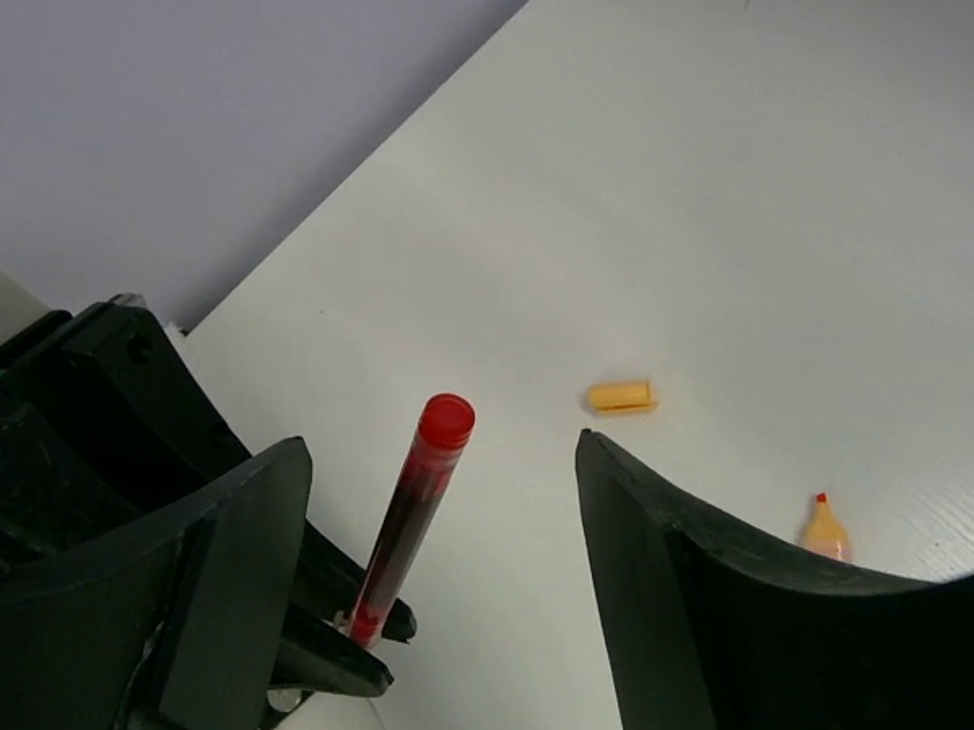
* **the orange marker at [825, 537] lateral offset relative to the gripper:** 20.3 cm right
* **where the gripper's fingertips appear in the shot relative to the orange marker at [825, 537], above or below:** above
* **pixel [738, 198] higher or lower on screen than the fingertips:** higher
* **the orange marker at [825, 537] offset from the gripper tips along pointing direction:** 6.9 cm
